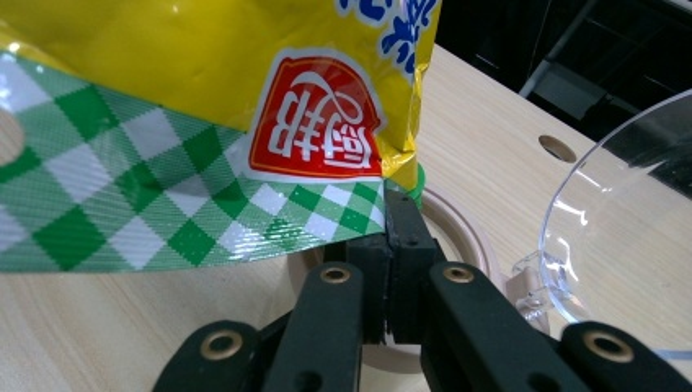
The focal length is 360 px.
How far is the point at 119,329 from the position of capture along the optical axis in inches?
6.62

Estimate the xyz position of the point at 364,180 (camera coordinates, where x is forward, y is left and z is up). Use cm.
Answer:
(9.9, -0.5, 0.4)

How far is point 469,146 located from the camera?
371 millimetres

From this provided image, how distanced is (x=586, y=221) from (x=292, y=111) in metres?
0.112

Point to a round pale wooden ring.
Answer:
(456,221)

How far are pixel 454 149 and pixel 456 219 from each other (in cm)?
22.8

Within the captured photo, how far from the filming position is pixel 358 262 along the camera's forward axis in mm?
81

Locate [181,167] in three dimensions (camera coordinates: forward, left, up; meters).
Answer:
(0.086, 0.040, 0.007)

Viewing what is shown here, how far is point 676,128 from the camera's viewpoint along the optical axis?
0.370ft

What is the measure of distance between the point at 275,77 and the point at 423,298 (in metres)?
0.067

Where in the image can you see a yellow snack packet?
(245,90)

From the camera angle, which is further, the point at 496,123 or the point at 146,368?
the point at 496,123

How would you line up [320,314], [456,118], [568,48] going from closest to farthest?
[320,314], [456,118], [568,48]

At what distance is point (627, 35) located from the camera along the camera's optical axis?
145.9 centimetres

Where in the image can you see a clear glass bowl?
[621, 213]

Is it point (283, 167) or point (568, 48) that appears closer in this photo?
point (283, 167)

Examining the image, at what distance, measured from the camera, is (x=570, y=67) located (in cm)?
149.3

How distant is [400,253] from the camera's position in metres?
0.078

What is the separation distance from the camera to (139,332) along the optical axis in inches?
6.69

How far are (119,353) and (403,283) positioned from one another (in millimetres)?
152
